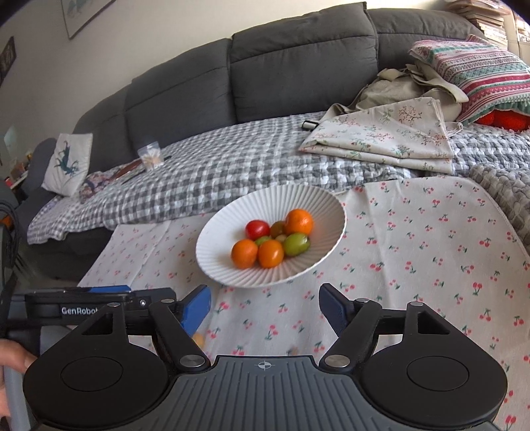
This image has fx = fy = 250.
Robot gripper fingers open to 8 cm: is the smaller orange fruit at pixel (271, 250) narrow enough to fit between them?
yes
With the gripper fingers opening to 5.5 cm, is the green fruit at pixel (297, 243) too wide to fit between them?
no
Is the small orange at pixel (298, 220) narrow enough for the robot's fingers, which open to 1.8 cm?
no
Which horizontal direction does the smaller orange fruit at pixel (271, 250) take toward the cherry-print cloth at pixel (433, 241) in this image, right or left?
right
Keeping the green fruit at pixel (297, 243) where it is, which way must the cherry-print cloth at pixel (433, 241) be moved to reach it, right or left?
left
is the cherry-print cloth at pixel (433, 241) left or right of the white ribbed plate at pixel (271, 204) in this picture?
right
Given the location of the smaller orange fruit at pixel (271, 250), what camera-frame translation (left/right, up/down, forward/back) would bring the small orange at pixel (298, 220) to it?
left by 3.7 cm, down by 3.8 cm, back by 1.8 cm
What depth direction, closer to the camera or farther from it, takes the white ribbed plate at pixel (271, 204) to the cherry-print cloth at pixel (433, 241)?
closer
